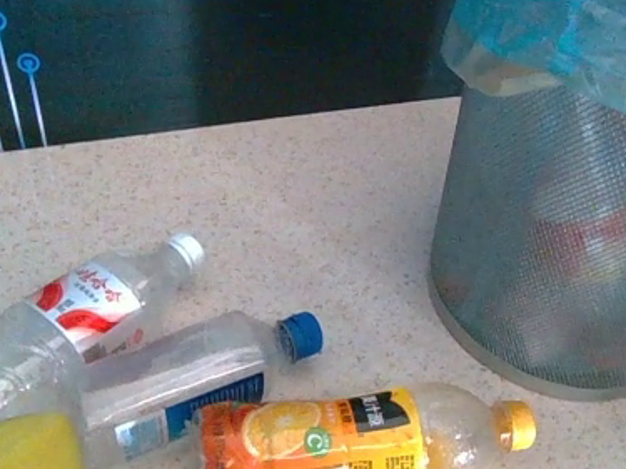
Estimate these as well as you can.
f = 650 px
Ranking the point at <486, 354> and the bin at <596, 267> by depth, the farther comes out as the point at <486, 354>.
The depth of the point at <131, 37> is 59 cm.
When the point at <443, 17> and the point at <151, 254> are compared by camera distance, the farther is the point at <443, 17>.
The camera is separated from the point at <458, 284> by 47 cm.
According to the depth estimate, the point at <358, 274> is 54 cm from the camera.
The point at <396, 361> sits 48 cm from the camera.
